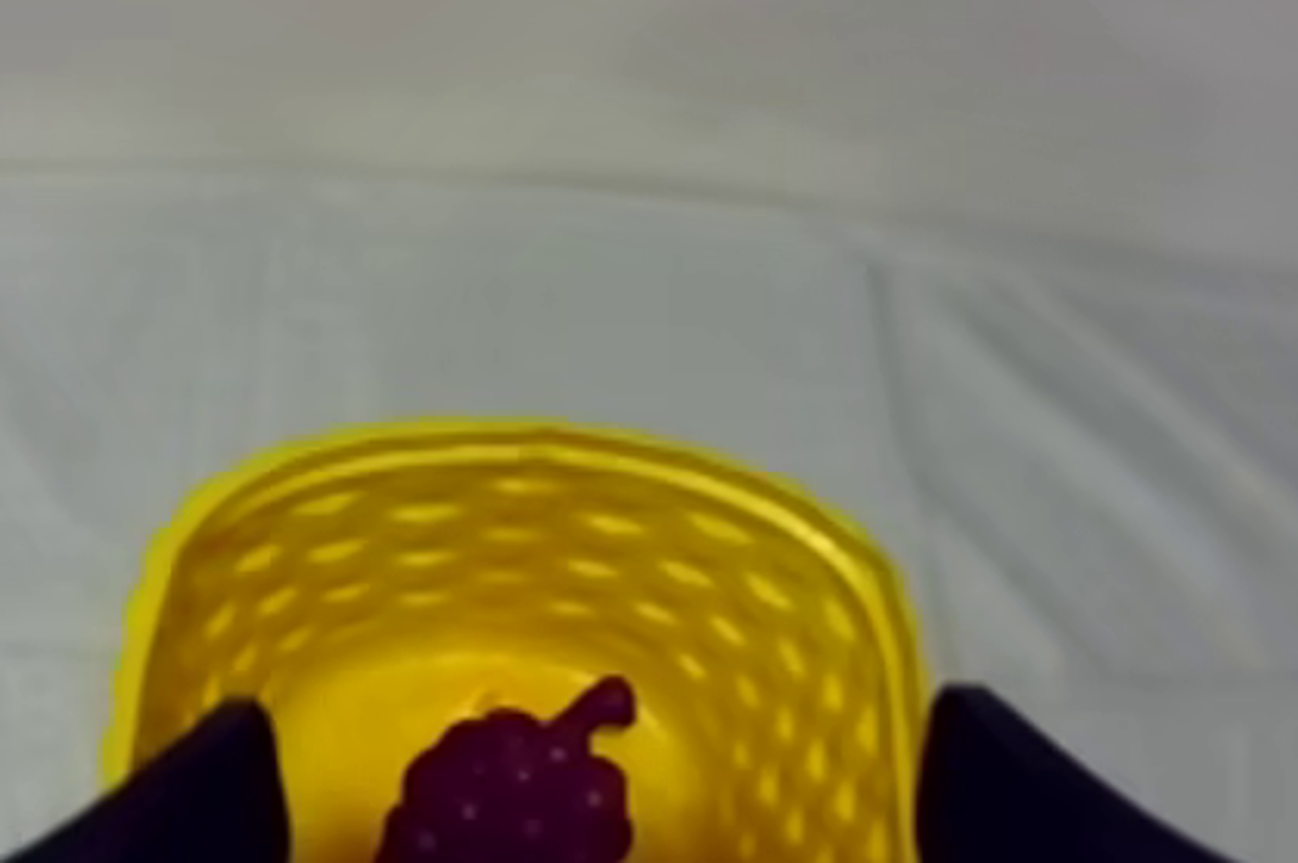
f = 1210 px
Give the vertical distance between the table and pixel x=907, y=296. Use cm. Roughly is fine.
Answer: 0 cm.
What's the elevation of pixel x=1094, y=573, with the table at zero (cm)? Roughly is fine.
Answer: 0 cm.
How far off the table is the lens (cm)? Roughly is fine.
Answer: 35 cm.
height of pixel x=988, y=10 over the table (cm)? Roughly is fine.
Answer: 10 cm.
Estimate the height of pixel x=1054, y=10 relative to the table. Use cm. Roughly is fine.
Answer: 11 cm.
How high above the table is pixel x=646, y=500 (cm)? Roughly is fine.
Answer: 9 cm.
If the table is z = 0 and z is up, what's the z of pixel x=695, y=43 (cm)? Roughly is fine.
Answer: 7 cm.
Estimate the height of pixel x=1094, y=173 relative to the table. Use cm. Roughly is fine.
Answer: 3 cm.
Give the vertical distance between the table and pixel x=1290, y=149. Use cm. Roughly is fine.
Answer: 7 cm.
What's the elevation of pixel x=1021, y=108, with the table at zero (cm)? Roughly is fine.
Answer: 6 cm.
